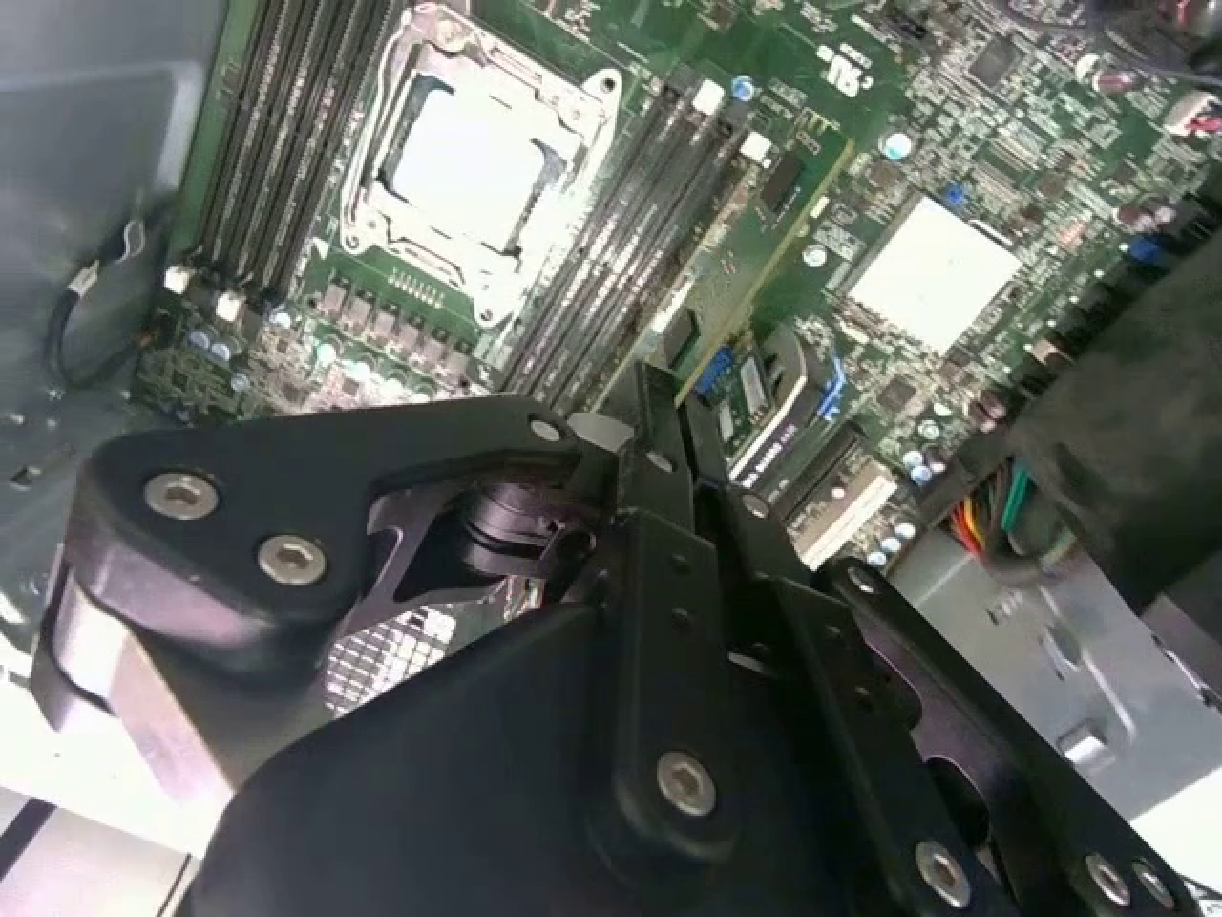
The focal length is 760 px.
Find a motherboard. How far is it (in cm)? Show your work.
Location: (846, 211)
Opposite edges: (202, 123), (1078, 325)
Size in the image = sqrt((1078 - 202)^2 + (325 - 123)^2) = 899 px
Physical size ≈ 32.2 cm
Depth = focal length * physical size / size in the image = 760 * 32.2 / 899 = 27.2 cm
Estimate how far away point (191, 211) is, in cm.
27.8
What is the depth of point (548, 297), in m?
0.284
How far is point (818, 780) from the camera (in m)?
0.076
